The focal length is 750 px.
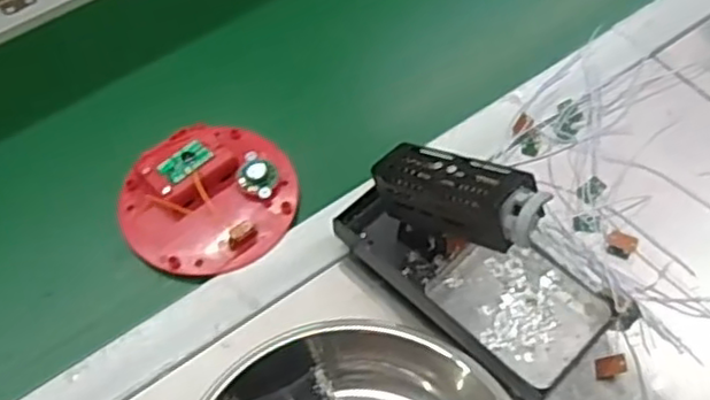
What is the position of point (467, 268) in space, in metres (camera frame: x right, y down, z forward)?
(0.071, 0.043, 0.480)

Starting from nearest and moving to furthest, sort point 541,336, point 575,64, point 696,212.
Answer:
point 541,336 < point 696,212 < point 575,64

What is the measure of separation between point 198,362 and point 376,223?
0.146m

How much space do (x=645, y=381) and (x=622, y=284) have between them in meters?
0.063

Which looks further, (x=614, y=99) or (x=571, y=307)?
(x=614, y=99)

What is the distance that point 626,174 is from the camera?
0.535 m

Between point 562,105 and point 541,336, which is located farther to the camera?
point 562,105

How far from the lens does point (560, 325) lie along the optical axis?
0.457 meters

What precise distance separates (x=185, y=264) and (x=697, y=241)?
0.337 metres

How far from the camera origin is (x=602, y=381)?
454 millimetres

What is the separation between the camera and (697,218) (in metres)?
0.517

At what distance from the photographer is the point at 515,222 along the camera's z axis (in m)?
0.380

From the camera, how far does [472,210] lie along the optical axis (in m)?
0.400

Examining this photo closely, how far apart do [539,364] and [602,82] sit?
0.790ft

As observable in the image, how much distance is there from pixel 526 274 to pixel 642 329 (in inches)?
2.94

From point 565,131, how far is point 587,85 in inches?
1.85

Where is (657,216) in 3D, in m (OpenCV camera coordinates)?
(0.203, 0.011, 0.517)

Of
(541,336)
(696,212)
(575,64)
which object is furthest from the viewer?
(575,64)

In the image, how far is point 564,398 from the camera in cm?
45.2

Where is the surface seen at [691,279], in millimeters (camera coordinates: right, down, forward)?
(213, 51, 490)

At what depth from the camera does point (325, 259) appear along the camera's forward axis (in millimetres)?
489

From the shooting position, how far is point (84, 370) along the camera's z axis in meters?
0.450

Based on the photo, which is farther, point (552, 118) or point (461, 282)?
point (552, 118)
